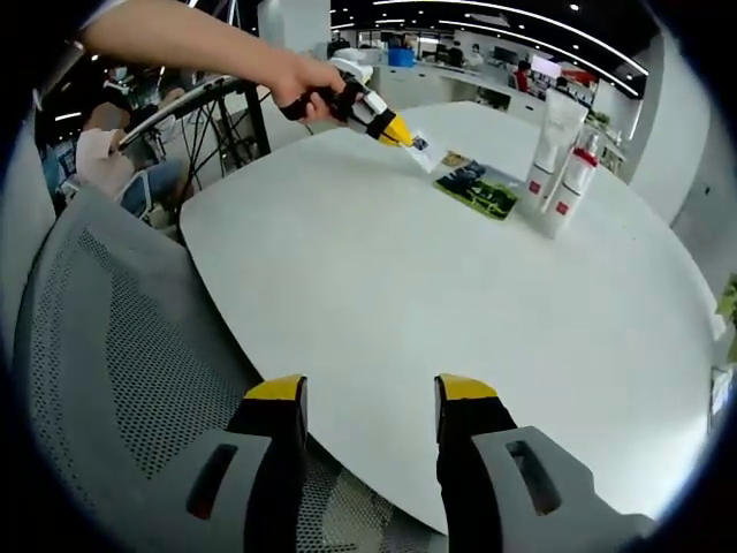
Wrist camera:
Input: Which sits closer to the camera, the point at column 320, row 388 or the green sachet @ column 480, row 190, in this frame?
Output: the point at column 320, row 388
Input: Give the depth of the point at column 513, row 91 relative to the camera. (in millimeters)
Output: about 1758 millimeters
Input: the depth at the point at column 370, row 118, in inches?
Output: about 11.2 inches
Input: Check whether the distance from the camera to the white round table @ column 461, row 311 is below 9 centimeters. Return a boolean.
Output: false
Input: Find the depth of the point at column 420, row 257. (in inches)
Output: about 9.7 inches
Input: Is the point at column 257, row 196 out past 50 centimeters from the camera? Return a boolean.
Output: false
